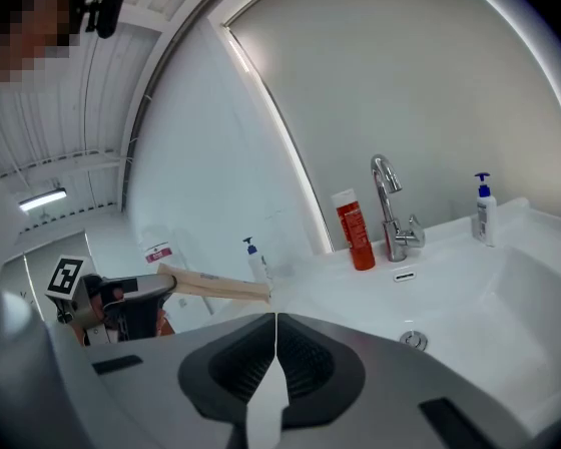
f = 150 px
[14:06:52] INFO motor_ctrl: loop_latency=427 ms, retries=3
**I'd like the distance from the camera to the spot at (225, 115). I need it in mm. Use a full sentence.**
In camera coordinates, the spot at (225, 115) has a depth of 585 mm.

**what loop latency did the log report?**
the log reported a loop latency of 427 ms.

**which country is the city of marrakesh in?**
morocco

**Quick one: depth of the spot at (372, 263)? I need it in mm. Use a full sentence.**
The spot at (372, 263) has a depth from the camera of 363 mm.

**nearer the camera? the spot at (189, 168) or the tube at (217, 286)
Use a full sentence.**
Checking the spot at (189, 168) against the tube at (217, 286), the one with less depth is the tube at (217, 286).

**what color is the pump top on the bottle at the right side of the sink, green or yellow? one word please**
blue

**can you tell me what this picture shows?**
it's a tilted wide-angle view from a gripper over a white sink, with a mirror behind it and a few items around the tap.

**Tell me the distance between the camera and the spot at (204, 252). I need it in mm. Use a full sentence.**
In camera coordinates, the spot at (204, 252) has a depth of 870 mm.

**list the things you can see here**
there's a white sink, a chrome faucet, a red container with a white top, a white pump bottle, a mirror and part of a gripper.

